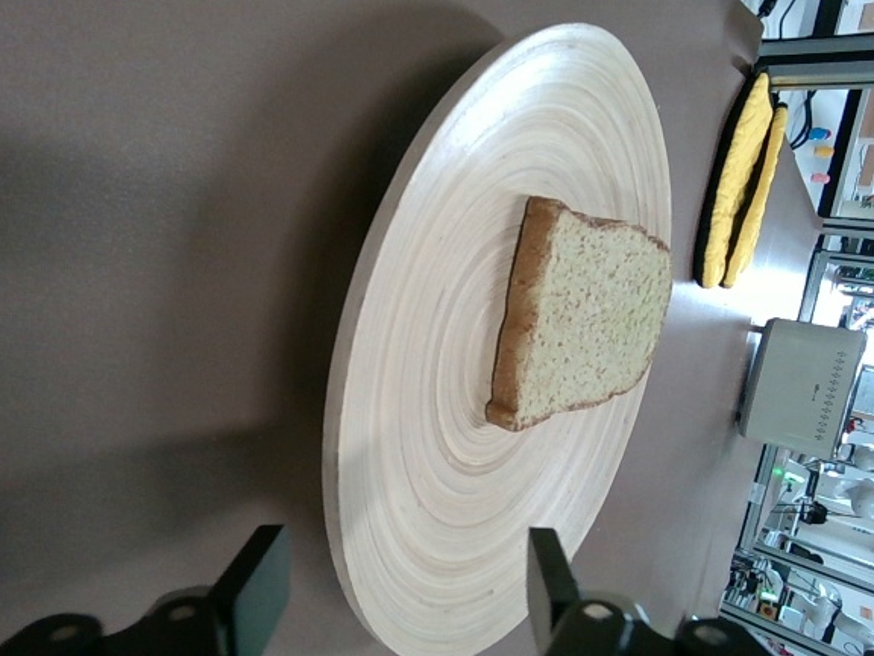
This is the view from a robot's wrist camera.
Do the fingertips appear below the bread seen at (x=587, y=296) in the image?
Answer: yes
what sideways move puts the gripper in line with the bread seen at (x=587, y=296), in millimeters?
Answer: right by 88 mm
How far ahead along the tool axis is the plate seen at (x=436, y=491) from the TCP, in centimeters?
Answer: approx. 11.1 cm
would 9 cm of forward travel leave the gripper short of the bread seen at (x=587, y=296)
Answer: yes
